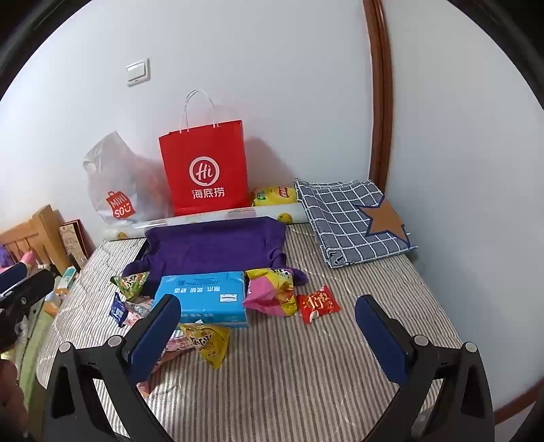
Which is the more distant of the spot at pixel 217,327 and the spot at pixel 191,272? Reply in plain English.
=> The more distant is the spot at pixel 191,272.
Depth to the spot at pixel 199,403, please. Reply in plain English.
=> It's roughly 21.0cm from the lens.
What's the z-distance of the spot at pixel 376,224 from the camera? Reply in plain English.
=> Somewhere near 49.7cm.
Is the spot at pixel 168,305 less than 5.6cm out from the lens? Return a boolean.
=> False
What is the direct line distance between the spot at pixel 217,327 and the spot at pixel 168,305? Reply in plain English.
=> Close to 19.8cm.
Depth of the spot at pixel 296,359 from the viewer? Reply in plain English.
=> Depth: 27.0cm.
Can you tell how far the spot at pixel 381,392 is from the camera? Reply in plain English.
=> Looks like 20.5cm.
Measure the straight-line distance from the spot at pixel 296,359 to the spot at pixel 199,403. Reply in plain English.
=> That's roughly 15.7cm.
